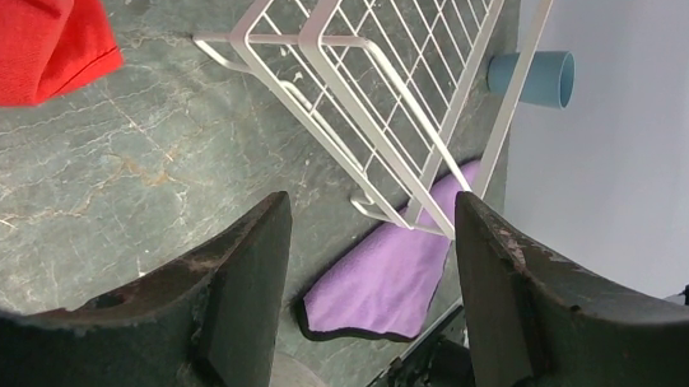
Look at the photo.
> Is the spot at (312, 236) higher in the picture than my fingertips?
no
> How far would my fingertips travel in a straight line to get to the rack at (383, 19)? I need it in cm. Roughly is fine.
35 centimetres
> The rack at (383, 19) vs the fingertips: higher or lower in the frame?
higher
